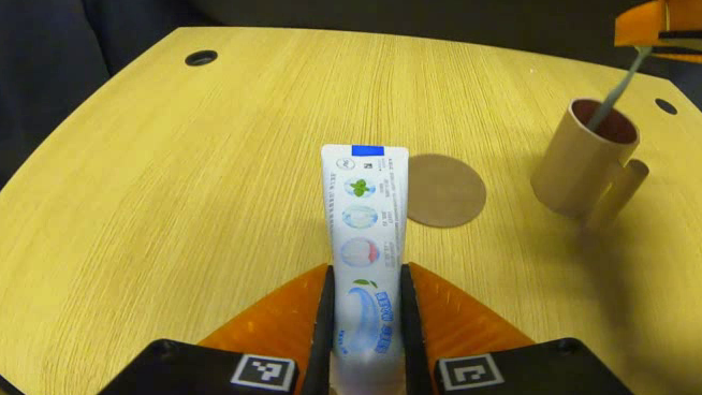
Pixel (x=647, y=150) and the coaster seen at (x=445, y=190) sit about 31 cm from each other.
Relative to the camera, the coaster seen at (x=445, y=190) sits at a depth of 30 cm.
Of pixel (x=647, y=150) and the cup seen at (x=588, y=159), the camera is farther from pixel (x=647, y=150).
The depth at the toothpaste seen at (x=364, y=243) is 14 cm.
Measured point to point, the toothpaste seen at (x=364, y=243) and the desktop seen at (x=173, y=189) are 22 cm apart.
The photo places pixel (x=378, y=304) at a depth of 13 cm.
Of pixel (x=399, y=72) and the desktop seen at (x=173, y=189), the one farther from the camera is pixel (x=399, y=72).
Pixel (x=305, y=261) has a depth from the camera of 26 cm.
